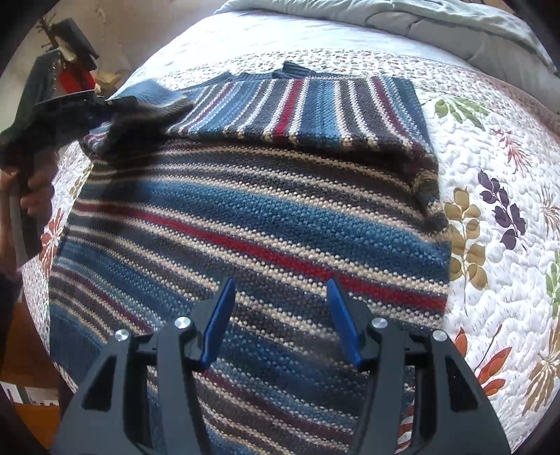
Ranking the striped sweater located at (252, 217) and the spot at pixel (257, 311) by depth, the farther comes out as the striped sweater located at (252, 217).
